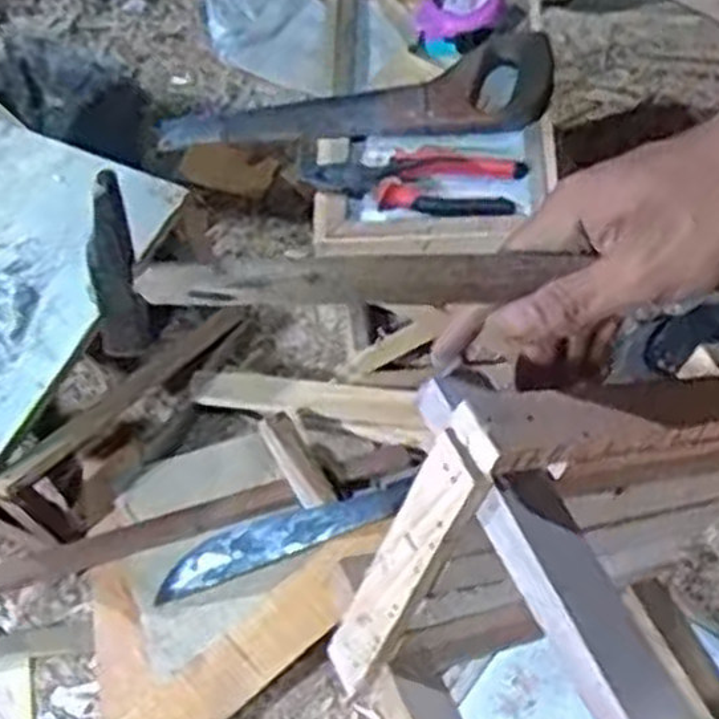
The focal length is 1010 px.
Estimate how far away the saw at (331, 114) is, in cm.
87.7
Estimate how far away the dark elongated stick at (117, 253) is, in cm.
38.0
